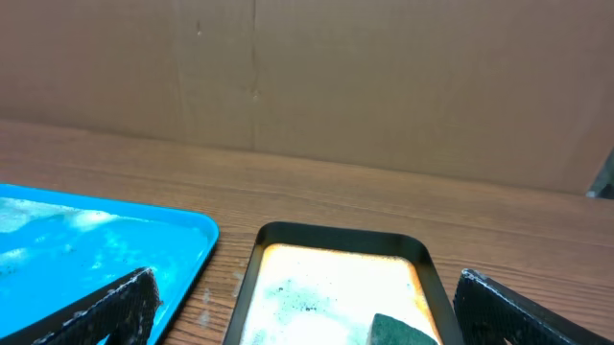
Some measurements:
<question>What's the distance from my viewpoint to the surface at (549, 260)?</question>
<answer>408mm.</answer>
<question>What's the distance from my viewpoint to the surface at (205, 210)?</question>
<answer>443mm.</answer>
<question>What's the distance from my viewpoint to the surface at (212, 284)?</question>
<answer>322mm.</answer>
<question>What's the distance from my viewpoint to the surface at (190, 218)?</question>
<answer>400mm.</answer>
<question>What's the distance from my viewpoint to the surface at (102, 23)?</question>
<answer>573mm.</answer>
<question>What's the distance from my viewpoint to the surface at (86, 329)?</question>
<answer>67mm.</answer>
